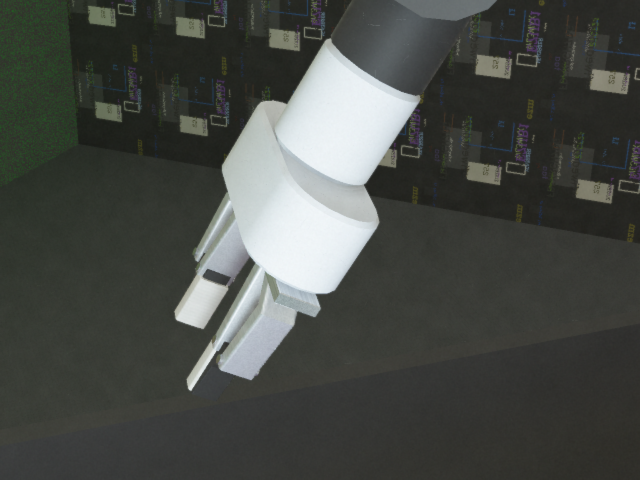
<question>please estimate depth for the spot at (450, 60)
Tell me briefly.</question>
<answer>3.43 meters or so.</answer>
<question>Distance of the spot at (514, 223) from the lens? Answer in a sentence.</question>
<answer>Its depth is about 3.54 meters.</answer>
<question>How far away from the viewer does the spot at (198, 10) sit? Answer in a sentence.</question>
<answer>I'd estimate 3.71 meters.</answer>
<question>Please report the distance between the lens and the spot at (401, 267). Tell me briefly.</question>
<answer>Close to 3.24 meters.</answer>
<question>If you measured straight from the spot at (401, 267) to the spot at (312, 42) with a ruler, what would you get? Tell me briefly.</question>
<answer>Roughly 0.85 meters.</answer>
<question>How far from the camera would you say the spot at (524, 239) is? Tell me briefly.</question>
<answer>Estimated at 3.43 meters.</answer>
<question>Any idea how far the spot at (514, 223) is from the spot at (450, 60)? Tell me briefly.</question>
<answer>~0.57 meters</answer>
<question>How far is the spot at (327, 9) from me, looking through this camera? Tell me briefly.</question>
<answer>Roughly 3.52 meters.</answer>
